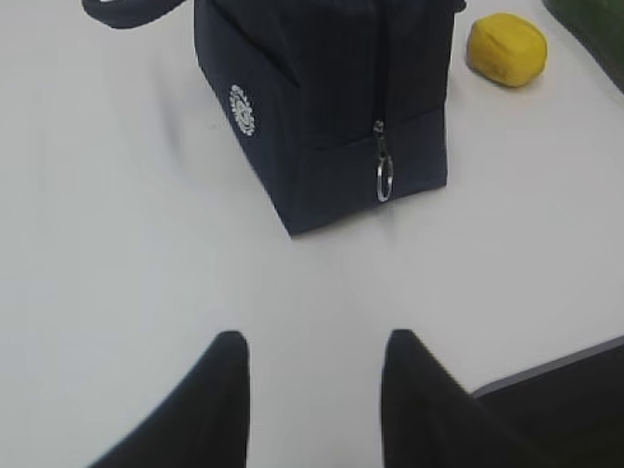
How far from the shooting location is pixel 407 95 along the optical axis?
0.386 metres

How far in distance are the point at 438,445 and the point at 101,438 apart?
34.8cm

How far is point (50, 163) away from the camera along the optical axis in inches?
19.97

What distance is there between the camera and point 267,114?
0.413 metres

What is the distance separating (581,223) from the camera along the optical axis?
44.7cm

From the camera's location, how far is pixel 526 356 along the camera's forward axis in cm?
39.6

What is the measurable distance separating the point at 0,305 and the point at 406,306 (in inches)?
10.99

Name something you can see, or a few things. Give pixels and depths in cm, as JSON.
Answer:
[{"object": "bag", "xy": [328, 66], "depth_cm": 34.9}, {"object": "lemon", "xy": [507, 49], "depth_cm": 50.8}]

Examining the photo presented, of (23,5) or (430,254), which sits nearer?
(430,254)

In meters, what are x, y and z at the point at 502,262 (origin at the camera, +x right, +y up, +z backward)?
(0.130, -0.019, -0.434)

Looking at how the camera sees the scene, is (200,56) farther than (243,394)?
Yes

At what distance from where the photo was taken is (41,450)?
1.250 ft

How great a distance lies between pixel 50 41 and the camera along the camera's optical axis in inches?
23.44

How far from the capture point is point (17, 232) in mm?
471

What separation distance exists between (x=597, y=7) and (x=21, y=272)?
50.5 cm

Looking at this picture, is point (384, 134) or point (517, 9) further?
point (517, 9)

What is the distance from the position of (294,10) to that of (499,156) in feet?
0.741

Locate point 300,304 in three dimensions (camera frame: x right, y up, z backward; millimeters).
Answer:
(-8, -47, -425)
